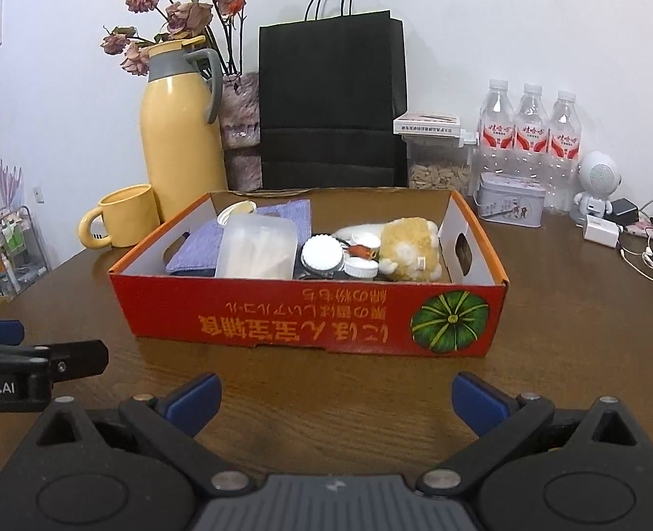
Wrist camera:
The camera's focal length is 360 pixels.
Tell me the distance from the viewpoint to the point at (166, 454).
=> 61 mm.
the depth at the point at (350, 217)?
=> 460 mm.
In this picture, how far from the camera is the point at (406, 466)?
=> 189 mm.
From the point at (436, 39), how far is the point at (166, 454)?
=> 686 mm.
